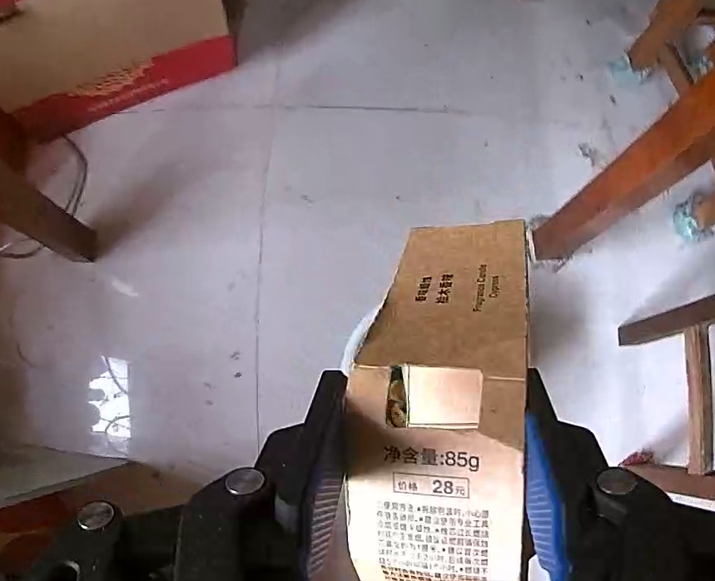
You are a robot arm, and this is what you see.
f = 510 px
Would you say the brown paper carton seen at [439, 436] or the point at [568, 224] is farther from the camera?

the point at [568, 224]

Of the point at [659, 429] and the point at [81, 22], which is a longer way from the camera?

the point at [659, 429]

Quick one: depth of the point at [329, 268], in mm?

675 mm

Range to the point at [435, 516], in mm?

96 mm

